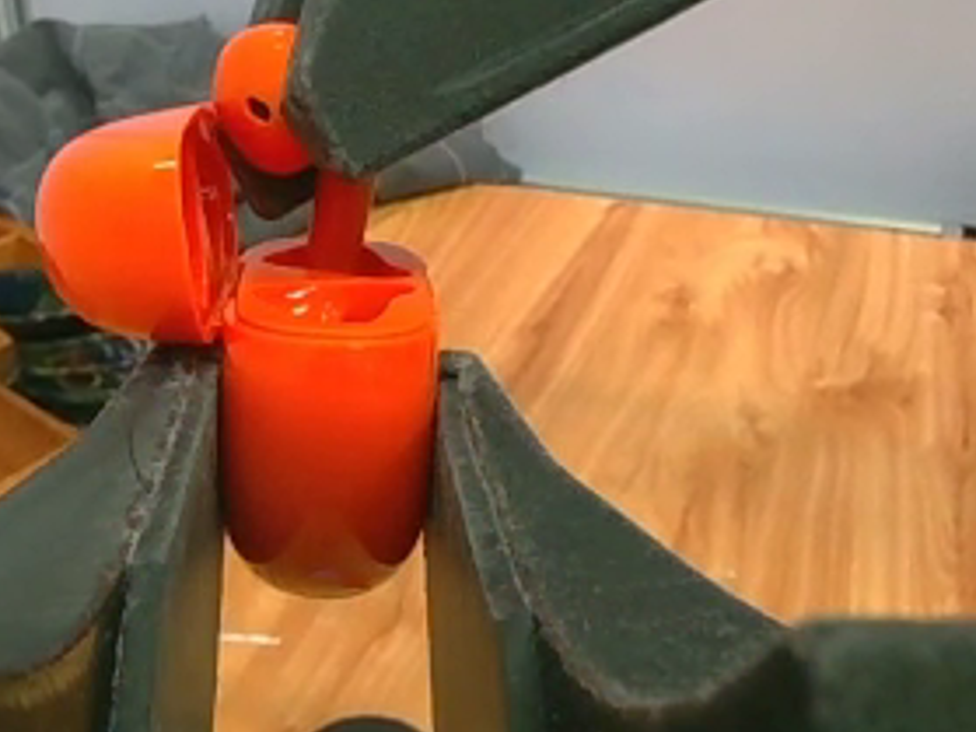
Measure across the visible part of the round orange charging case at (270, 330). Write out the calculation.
Physical span ≈ 4.7 cm
Endpoints: (149, 116), (401, 561)
Span in pixels = sqrt((401 - 149)^2 + (561 - 116)^2) = 511 px
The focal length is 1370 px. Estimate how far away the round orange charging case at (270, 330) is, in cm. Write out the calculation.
Distance = focal length * physical span / span in pixels = 1370 * 4.7 / 511 = 12.6 cm
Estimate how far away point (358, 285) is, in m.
0.127
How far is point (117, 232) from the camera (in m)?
0.122
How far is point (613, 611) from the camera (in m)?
0.077
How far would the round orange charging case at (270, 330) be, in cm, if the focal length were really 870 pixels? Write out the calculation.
Distance = focal length * physical span / span in pixels = 870 * 4.7 / 511 = 8.0 cm
